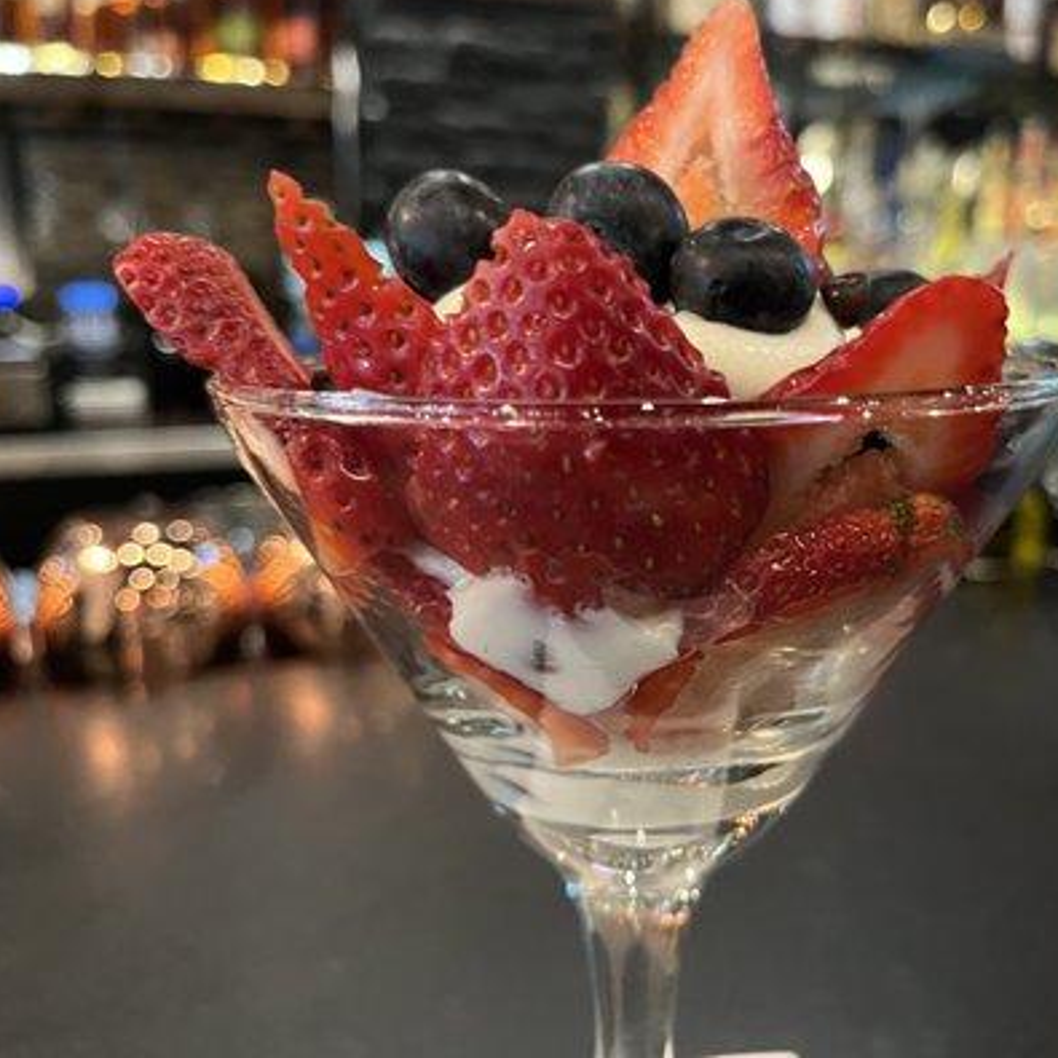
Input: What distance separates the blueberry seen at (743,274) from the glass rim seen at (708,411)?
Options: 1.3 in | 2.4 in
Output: 1.3 in
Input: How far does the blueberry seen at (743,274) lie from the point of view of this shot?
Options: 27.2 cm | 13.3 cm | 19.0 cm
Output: 27.2 cm
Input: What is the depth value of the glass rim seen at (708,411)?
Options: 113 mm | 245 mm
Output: 245 mm
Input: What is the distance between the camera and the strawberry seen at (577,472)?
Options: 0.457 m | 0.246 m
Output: 0.246 m
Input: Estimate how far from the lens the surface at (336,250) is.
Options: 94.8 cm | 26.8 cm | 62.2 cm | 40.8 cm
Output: 26.8 cm
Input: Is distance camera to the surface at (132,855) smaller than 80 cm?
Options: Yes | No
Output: Yes
